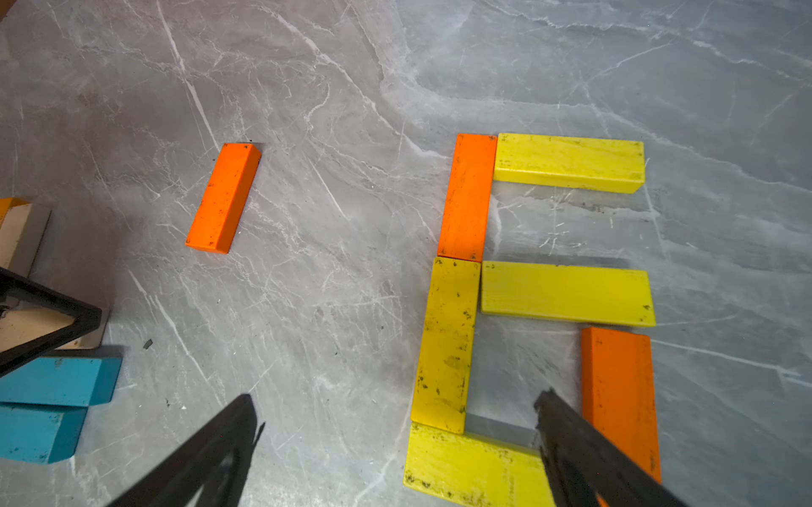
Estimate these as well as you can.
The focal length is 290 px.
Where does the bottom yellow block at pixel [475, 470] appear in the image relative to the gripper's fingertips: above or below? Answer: below
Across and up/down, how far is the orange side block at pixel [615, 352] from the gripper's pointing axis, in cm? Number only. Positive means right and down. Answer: (11.6, 2.7)
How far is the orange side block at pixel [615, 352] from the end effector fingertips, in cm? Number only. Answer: 12.9
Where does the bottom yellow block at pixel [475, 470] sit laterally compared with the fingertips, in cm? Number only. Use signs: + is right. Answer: 3.9
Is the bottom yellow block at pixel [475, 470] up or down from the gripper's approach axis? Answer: down
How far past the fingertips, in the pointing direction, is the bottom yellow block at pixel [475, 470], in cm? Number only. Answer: 2.1
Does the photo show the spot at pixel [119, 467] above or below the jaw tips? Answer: below
